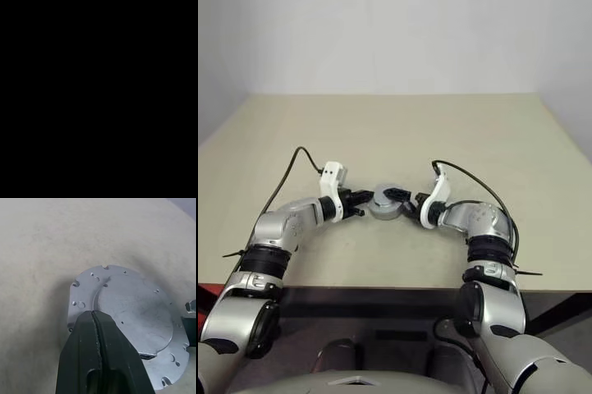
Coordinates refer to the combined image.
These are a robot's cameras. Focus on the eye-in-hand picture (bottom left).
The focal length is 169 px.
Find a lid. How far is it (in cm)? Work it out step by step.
Location: (129, 313)
Endpoints: (74, 281), (188, 359)
Size in the image = sqrt((188 - 74)^2 + (359 - 281)^2) = 138 px
Actual size: about 9.6 cm
Depth = focal length * actual size / size in the image = 169 * 9.6 / 138 = 11.8 cm
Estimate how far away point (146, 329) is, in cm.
11.4
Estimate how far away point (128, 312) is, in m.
0.119
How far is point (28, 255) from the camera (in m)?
0.154
